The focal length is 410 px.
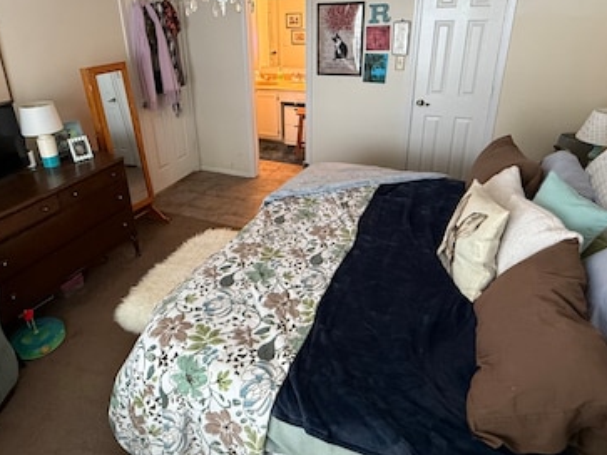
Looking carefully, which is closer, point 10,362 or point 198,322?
point 198,322

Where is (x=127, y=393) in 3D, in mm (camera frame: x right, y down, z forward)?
(-663, 606, 1553)

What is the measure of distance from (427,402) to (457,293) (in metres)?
0.55

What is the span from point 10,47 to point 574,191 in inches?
126

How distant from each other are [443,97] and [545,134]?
2.67 ft

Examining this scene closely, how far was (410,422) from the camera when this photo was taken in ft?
4.00

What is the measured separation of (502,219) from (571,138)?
72.2 inches

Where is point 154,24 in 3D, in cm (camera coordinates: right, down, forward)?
(-134, -183, 340)

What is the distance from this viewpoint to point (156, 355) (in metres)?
1.45

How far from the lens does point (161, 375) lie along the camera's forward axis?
1.43 metres

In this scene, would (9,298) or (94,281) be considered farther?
(94,281)

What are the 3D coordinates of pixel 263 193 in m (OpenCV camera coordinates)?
(-0.43, -0.38, 4.14)

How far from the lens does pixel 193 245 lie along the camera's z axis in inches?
125

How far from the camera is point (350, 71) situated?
3.61 metres

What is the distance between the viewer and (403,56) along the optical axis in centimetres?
340

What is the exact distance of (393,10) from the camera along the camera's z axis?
328cm

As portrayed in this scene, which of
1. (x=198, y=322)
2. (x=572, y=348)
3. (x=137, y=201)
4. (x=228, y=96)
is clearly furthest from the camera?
(x=228, y=96)

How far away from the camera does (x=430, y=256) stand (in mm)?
1932

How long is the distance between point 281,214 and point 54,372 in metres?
1.44

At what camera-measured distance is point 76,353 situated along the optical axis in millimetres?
2235

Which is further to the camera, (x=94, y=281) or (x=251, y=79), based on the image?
(x=251, y=79)

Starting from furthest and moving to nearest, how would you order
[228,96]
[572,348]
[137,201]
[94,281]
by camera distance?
[228,96] → [137,201] → [94,281] → [572,348]

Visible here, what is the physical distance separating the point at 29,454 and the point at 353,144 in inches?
127
